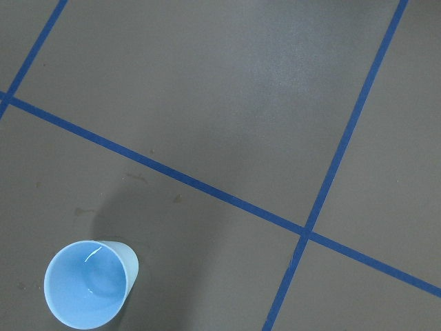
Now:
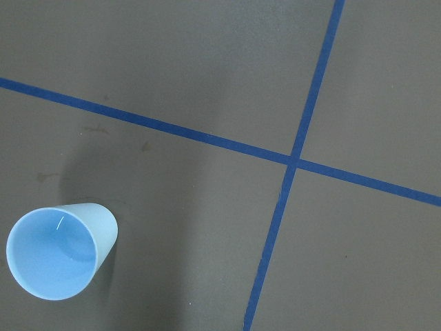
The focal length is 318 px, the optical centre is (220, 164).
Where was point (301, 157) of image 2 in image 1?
[313, 230]
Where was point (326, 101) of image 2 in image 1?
[340, 185]
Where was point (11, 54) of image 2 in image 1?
[79, 102]
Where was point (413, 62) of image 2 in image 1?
[416, 163]
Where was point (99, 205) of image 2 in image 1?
[126, 245]
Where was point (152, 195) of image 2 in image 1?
[175, 244]
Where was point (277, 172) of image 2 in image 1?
[290, 240]
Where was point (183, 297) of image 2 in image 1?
out of view
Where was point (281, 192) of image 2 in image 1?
[292, 260]
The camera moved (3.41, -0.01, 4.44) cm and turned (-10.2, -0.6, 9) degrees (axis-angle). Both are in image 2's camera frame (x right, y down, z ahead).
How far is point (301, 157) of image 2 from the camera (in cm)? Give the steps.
In image 1: (313, 230)
Lens distortion: small
With the camera's turn undone = (313, 230) rotated by (10.2, 0.6, -9) degrees = (320, 158)
Parallax in x = 320 - 301 = 19 px
Pixels from centre = 320 - 220 = 100 px
Depth = (focal length × move right - pixels from centre × move ahead) / parallax = (318 × 3.41 - 100 × 4.44) / 19 = (1084.38 - 444) / 19 = 640.38 / 19 = 33.7 cm
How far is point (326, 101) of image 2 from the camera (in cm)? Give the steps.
In image 1: (340, 185)
Lens distortion: small
With the camera's turn undone = (340, 185) rotated by (10.2, 0.6, -9) degrees = (342, 109)
Parallax in x = 342 - 326 = 16 px
Pixels from centre = 342 - 220 = 122 px
Depth = (focal length × move right - pixels from centre × move ahead) / parallax = (318 × 3.41 - 122 × 4.44) / 16 = (1084.38 - 541.68) / 16 = 542.7 / 16 = 33.9 cm
